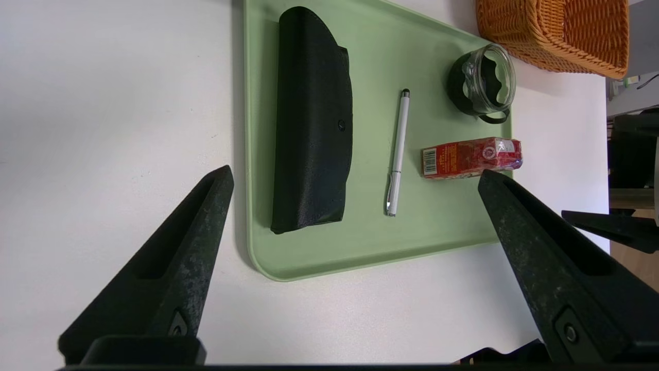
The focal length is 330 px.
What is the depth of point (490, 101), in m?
0.38
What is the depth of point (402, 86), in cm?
36.3
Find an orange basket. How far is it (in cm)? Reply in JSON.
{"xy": [566, 49], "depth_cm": 39.8}
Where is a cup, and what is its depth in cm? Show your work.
Position in the image: (481, 84)
Edge pixels: (473, 115), (492, 44)
Size in pixels = √((492 - 473)² + (115 - 44)²) = 73 px
Real size ≈ 8.0 cm
Depth = focal length · real size / size in pixels = 330 · 8.0 / 73 = 36.2 cm
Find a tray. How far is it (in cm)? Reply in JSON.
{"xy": [405, 48], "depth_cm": 36.9}
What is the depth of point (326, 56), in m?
0.27
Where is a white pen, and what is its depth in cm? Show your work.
Position in the image: (397, 166)
Edge pixels: (390, 216), (407, 89)
Size in pixels = √((407 - 390)² + (216 - 89)²) = 128 px
Real size ≈ 13.8 cm
Depth = focal length · real size / size in pixels = 330 · 13.8 / 128 = 35.6 cm
